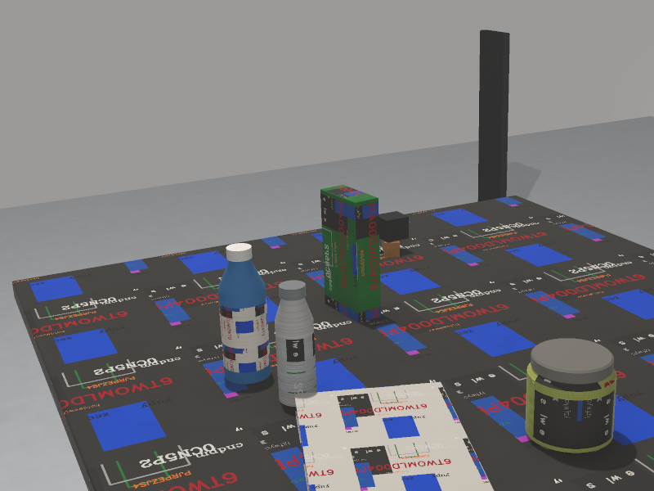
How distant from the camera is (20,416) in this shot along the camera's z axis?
300.0cm

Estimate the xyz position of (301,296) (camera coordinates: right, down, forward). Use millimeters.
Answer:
(-28, 56, 1062)

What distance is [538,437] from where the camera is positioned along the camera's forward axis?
3.221 ft

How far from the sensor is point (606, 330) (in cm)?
126.0

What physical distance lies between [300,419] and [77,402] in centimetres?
28.4

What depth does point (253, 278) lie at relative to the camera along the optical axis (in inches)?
44.30

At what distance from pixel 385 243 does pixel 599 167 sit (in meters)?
4.399

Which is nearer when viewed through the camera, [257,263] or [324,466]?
[324,466]

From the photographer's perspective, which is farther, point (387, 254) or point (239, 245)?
point (387, 254)

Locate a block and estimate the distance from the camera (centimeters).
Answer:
(393, 227), 155.3 centimeters

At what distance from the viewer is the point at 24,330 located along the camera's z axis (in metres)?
3.660

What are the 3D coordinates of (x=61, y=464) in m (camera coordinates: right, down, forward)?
(-0.751, 0.619, 2.721)

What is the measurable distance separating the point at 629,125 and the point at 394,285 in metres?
5.731

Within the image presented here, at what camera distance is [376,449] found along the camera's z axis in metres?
0.956

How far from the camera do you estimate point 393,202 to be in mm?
5124

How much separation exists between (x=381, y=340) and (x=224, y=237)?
11.315ft

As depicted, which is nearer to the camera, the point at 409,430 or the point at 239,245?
the point at 409,430

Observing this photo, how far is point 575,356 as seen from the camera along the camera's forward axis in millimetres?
973
